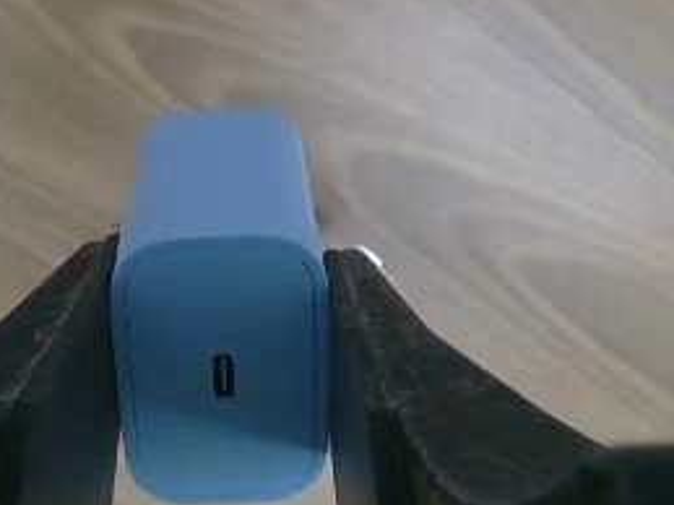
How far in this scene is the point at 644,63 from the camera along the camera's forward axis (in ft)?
0.853

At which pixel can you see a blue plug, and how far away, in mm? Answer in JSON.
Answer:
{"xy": [209, 199], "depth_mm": 132}

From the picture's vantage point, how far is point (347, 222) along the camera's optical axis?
25.5 centimetres

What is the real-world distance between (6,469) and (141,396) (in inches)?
1.80

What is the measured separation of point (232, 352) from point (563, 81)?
157 millimetres

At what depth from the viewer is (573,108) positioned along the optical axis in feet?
0.852

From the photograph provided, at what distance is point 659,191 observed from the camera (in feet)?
0.904

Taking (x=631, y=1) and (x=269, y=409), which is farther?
(x=631, y=1)

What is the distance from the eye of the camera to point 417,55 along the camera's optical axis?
0.243 metres

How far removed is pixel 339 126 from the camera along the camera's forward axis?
9.63 inches

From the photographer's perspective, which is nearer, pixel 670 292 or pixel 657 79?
pixel 657 79

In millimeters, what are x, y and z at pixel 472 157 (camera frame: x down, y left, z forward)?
(-24, -34, 257)

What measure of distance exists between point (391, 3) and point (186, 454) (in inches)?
5.43

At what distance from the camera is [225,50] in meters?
0.230

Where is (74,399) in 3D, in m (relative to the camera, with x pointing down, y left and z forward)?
(0.016, 0.028, 0.109)

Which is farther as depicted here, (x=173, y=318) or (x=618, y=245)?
(x=618, y=245)

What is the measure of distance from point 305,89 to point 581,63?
2.79 inches

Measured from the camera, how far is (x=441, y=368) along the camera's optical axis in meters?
0.099
